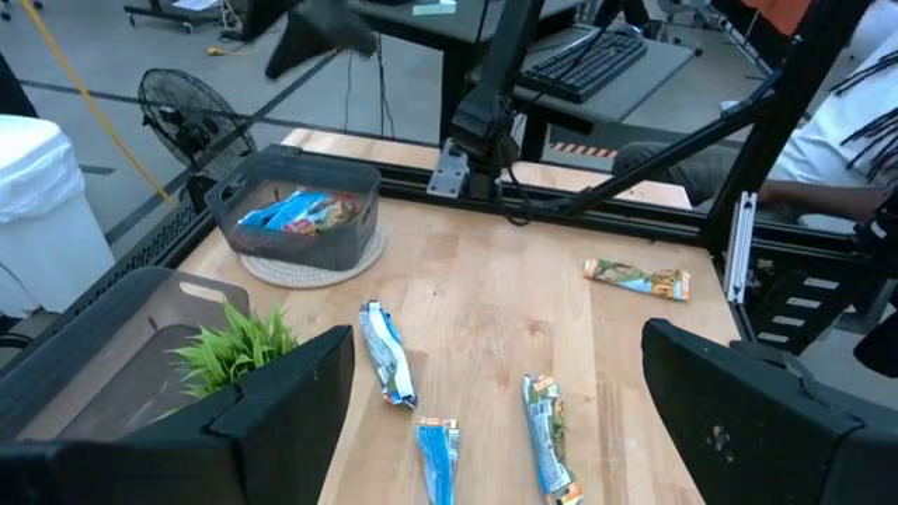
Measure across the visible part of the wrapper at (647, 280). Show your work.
True size ≈ 14.2 cm
Edge pixels: (582, 271), (688, 286)
Size in the image = √((688 − 582)² + (286 − 271)²) = 107 px
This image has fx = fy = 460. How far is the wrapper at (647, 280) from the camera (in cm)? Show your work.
Distance = focal length × true size / size in the image = 460 × 14.2 / 107 = 61.0 cm
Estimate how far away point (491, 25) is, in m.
1.023
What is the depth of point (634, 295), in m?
0.607
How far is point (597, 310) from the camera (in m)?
0.582
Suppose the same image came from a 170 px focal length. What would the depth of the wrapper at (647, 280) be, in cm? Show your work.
Distance = focal length × true size / size in the image = 170 × 14.2 / 107 = 22.6 cm
